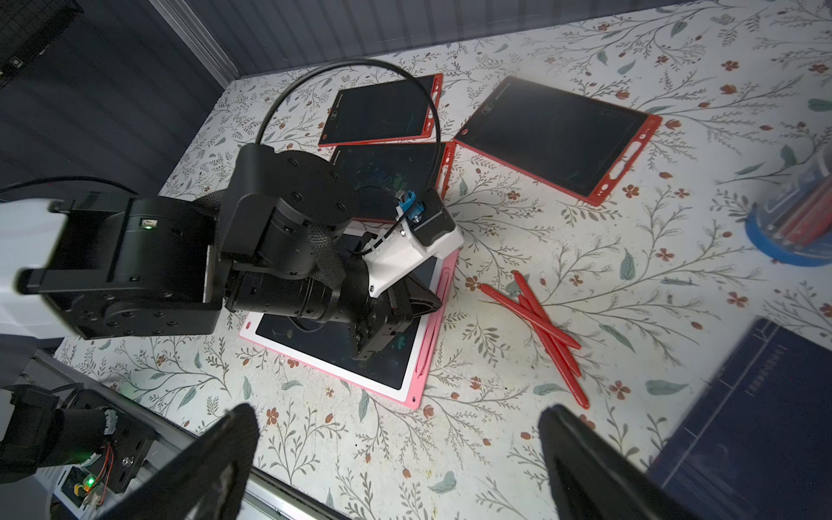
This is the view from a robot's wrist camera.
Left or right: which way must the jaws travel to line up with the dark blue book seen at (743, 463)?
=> right
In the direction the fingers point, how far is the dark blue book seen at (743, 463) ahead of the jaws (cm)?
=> 7
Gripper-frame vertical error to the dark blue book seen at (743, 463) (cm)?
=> down by 14
